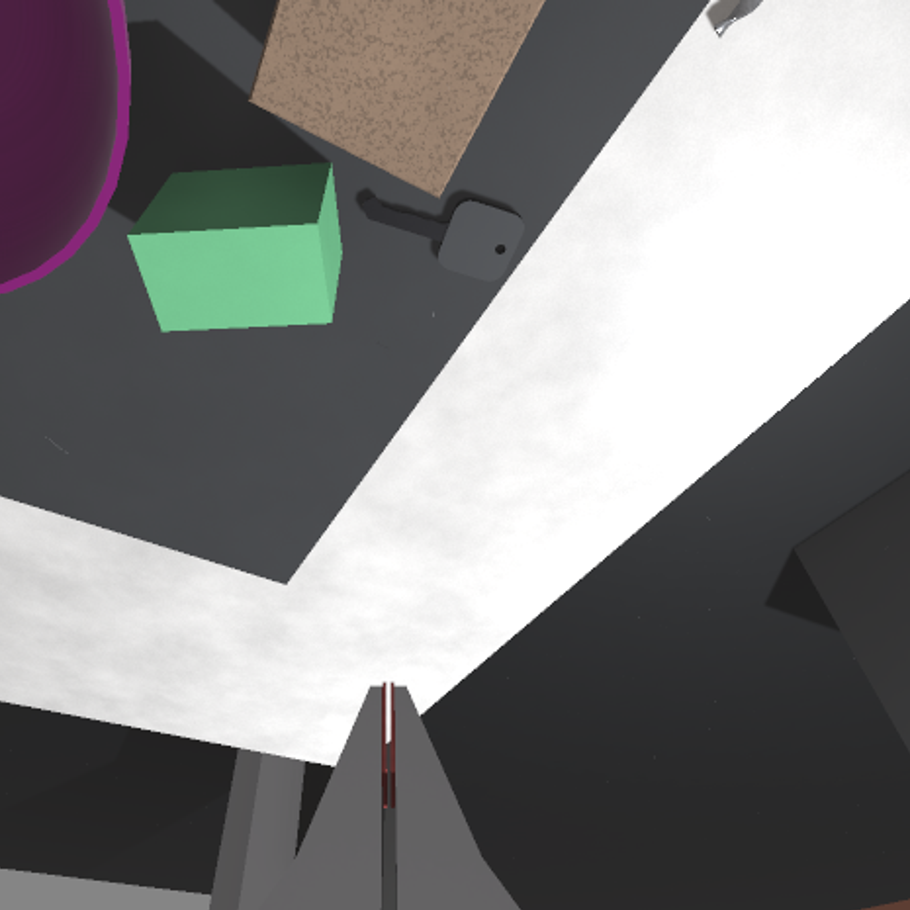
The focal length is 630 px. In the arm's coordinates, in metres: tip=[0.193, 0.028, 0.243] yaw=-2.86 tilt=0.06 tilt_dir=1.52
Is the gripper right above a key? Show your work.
Key: at (460, 233)
Spot straight below the gripper: (394, 258)
Offset right in the picture ~ 0.025 m
Offset up in the picture ~ 0.011 m
Picture right, in the arm's axes = (cos(yaw), sin(yaw)) = (cos(-2.86), sin(-2.86)) = (-0.961, -0.278)
Picture up, in the arm's axes = (-sin(yaw), cos(yaw)) = (0.278, -0.961)
Move = offset right * picture right + offset up * picture up = 0.025 * (-0.961, -0.278) + 0.011 * (0.278, -0.961) = (-0.021, -0.018) m
Target = tip + move = (0.193, 0.028) + (-0.021, -0.018) = (0.172, 0.010) m
Length of the move = sqrt((-0.021)**2 + (-0.018)**2) = 0.028 m
Lined up (within 0.02 m)? 0.028 >= 0.02, so no
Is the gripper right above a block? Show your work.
Block: at (241, 247)
Spot straight below the gripper: (394, 258)
Offset right in the picture ~ -0.047 m
Offset up in the picture ~ 0.029 m
Picture right, in the arm's axes = (cos(yaw), sin(yaw)) = (cos(-2.86), sin(-2.86)) = (-0.961, -0.278)
Picture up, in the arm's axes = (-sin(yaw), cos(yaw)) = (0.278, -0.961)
Move = offset right * picture right + offset up * picture up = -0.047 * (-0.961, -0.278) + 0.029 * (0.278, -0.961) = (0.053, -0.015) m
Target = tip + move = (0.193, 0.028) + (0.053, -0.015) = (0.246, 0.013) m
Length of the move = sqrt(0.053**2 + (-0.015)**2) = 0.055 m
Lined up (within 0.02 m)? 0.055 >= 0.02, so no
